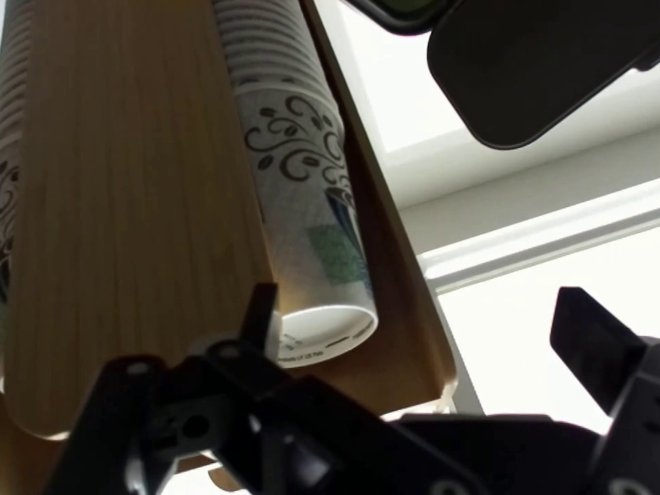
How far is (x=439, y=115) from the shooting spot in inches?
31.19

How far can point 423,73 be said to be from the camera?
0.71 metres

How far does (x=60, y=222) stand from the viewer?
0.20 metres

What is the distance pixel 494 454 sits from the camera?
0.286ft

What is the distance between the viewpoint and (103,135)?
0.21 metres

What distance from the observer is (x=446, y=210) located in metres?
0.99

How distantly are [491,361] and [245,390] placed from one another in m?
0.93

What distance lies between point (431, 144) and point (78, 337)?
74.8 cm

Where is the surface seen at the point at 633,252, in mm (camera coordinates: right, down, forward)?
(592, 10, 996)

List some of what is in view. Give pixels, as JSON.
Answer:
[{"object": "cup", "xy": [310, 214]}, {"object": "wooden panel", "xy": [131, 206]}]

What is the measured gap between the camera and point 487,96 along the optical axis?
0.31 meters

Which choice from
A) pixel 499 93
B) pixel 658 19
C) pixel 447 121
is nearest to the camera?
pixel 658 19

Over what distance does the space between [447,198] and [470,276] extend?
0.16 meters

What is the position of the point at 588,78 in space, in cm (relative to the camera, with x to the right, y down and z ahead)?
(14.4, -9.4, 28.4)

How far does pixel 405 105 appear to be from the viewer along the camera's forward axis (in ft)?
2.48

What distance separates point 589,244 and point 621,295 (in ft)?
0.37

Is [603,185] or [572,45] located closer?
[572,45]

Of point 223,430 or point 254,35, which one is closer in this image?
point 223,430
